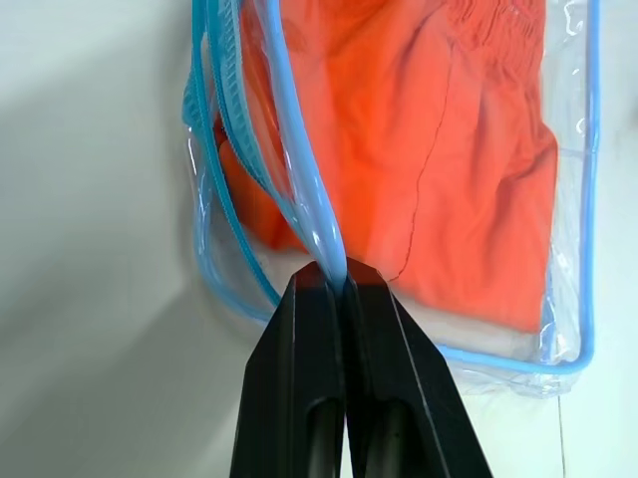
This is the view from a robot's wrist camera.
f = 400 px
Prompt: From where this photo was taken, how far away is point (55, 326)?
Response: about 9cm

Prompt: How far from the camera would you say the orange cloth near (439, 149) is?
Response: about 15cm

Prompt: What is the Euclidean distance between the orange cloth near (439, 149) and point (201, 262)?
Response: about 10cm

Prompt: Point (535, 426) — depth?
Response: about 17cm

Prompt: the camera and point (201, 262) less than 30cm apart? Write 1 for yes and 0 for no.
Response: 1

